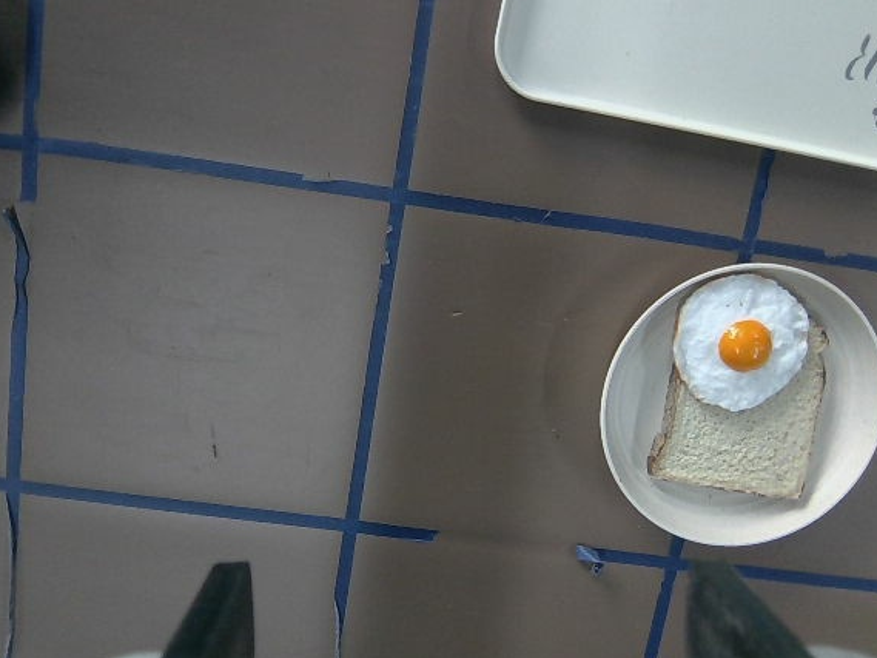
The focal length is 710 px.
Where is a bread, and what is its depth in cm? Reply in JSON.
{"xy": [754, 450], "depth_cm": 49.6}
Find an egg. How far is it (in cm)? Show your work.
Location: (740, 335)
Edges: (689, 389), (786, 292)
Span in pixels = sqrt((786 - 689)^2 + (389 - 292)^2) = 137 px
True span ≈ 9.0 cm
Depth = focal length * true span / span in pixels = 710 * 9.0 / 137 = 46.6 cm
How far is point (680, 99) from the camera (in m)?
0.467
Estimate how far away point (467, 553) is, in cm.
52.6
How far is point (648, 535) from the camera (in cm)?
52.7
